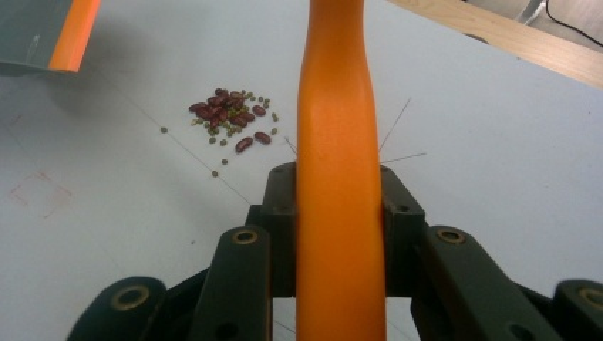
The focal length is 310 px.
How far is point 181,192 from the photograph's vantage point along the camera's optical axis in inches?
9.27

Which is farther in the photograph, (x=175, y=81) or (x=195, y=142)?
(x=175, y=81)

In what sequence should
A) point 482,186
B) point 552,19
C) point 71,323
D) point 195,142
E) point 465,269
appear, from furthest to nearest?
point 552,19 > point 195,142 > point 482,186 > point 71,323 > point 465,269

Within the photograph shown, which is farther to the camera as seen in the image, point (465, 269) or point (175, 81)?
point (175, 81)

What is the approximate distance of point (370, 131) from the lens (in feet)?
0.30

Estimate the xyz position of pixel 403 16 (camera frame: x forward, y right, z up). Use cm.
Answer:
(35.7, 12.0, 18.0)

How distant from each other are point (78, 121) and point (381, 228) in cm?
29.9

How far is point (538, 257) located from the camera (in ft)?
0.68

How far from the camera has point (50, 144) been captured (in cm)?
26.2

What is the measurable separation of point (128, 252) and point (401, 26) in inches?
13.67

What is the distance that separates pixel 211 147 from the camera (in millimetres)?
258

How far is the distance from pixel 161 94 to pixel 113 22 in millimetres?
145

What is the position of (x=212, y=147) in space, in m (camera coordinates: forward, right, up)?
(0.258, -0.073, 0.020)

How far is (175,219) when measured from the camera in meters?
0.22

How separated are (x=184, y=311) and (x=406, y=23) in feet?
1.24

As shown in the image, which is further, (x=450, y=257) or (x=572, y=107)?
(x=572, y=107)

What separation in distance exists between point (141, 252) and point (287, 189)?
16.7 centimetres

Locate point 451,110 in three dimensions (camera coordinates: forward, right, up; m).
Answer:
(0.278, 0.137, 0.055)

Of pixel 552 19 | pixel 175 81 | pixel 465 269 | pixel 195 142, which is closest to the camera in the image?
pixel 465 269

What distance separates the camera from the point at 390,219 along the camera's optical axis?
0.08m

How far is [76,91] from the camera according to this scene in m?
0.29

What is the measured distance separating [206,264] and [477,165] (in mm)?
219

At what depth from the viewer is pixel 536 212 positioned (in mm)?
225
